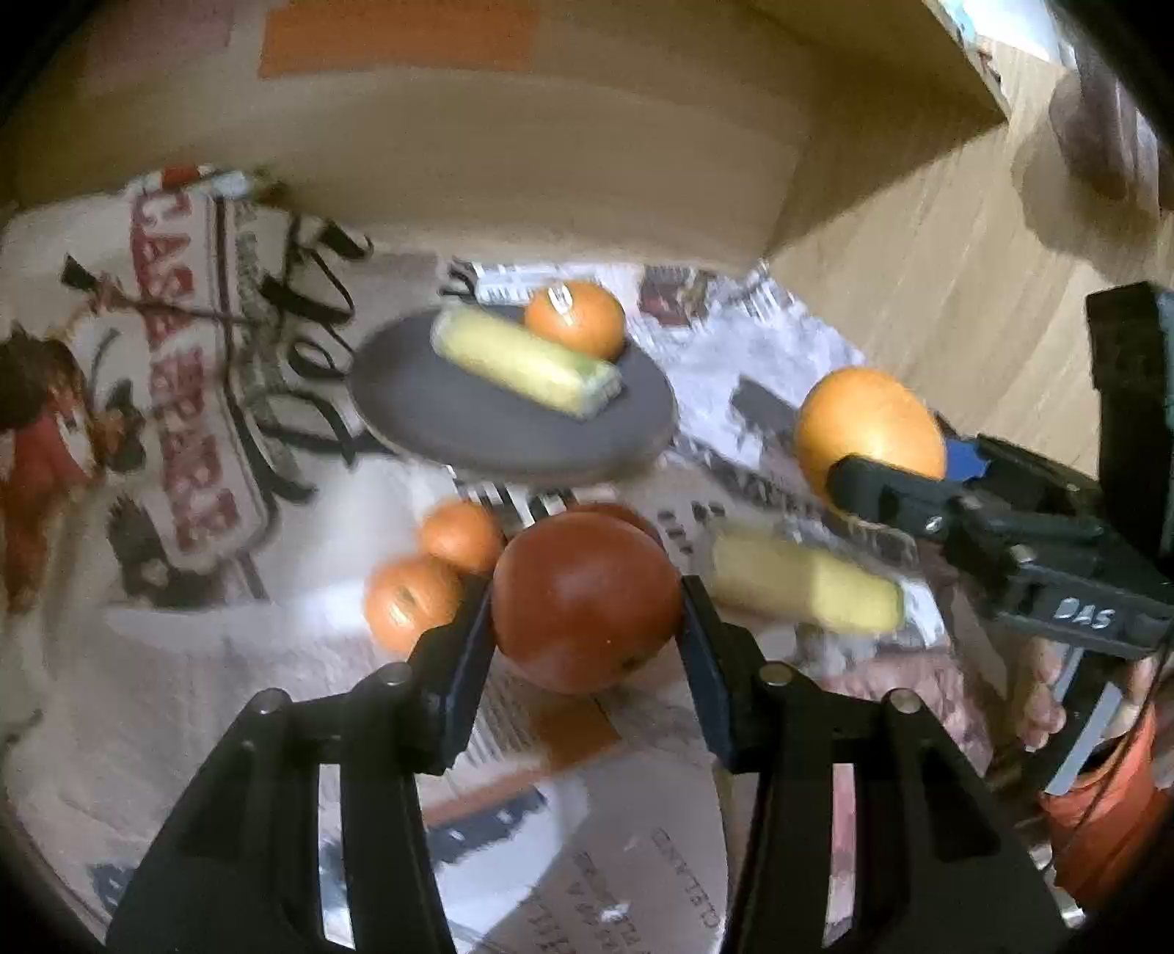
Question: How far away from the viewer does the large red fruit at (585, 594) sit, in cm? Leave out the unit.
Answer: 9.0

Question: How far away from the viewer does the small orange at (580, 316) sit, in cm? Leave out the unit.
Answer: 25.6

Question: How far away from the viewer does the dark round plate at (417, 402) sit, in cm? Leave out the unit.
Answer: 23.5

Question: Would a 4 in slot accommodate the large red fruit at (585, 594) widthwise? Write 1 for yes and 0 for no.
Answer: 1

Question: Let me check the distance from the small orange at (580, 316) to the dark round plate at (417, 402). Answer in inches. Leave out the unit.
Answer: 4.2

